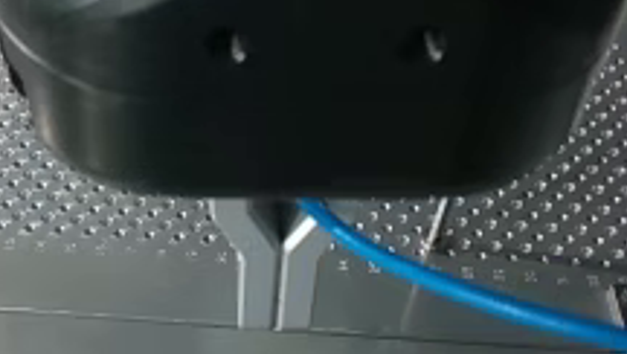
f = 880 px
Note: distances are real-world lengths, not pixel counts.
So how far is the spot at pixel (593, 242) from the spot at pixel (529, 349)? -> About 10.9 cm, straight-line.
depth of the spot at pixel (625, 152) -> I'd say 68.8 cm.
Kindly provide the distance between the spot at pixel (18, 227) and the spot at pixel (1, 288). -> I get 5.3 cm.
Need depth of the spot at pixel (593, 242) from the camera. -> About 61.7 cm.
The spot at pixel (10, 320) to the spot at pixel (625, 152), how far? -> About 45.8 cm apart.
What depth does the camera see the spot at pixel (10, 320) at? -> The camera is 51.5 cm from the spot at pixel (10, 320).
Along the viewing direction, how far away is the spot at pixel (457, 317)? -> Maybe 55.7 cm.
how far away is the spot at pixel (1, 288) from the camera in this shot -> Roughly 53.2 cm.
